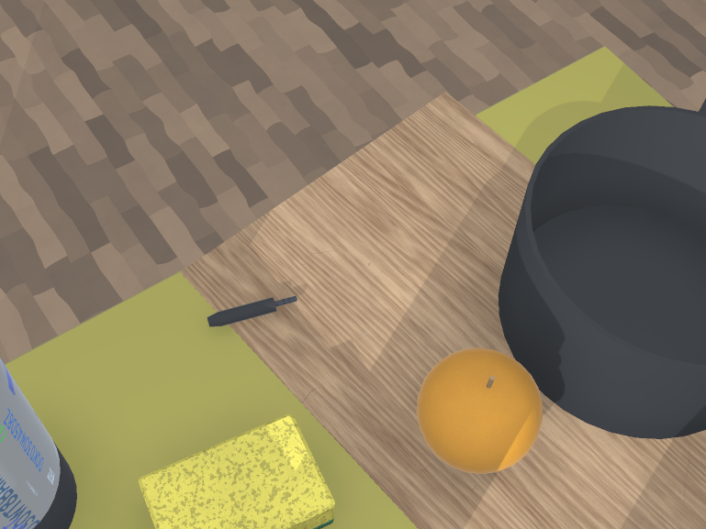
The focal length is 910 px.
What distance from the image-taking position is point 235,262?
1.873 ft

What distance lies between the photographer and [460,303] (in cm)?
56.2

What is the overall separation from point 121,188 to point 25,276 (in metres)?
0.21

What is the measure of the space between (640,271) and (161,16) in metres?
1.35

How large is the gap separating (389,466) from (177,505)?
0.389 feet

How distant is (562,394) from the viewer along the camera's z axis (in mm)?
516

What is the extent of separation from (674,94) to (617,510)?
4.343 ft

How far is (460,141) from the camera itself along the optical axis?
2.071 ft

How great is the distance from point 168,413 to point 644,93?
407 millimetres

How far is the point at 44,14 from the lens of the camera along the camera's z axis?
1.70m

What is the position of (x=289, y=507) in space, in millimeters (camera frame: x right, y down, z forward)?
(-32, 123, 459)

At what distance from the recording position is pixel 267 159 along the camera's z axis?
1.54 meters

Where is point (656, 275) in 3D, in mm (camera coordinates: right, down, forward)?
(192, 7, 574)

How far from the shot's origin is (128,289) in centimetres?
139.7

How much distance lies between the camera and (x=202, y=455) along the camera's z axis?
0.47m

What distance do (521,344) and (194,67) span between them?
1.25m

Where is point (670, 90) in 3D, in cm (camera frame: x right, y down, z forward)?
(58.3, -32.0, 166.8)

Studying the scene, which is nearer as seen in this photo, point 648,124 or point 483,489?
point 483,489

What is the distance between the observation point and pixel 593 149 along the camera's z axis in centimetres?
54.7
